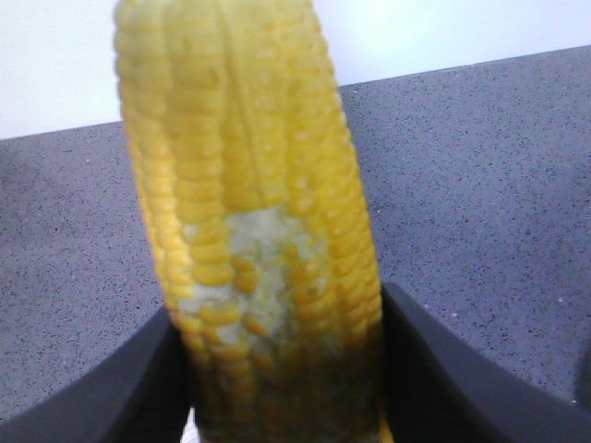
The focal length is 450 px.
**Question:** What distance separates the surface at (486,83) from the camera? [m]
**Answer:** 0.495 meters

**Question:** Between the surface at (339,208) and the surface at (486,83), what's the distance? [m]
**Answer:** 0.474 meters

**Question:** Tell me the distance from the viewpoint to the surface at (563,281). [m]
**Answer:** 0.394 meters

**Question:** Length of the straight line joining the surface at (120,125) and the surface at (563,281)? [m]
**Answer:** 0.490 meters

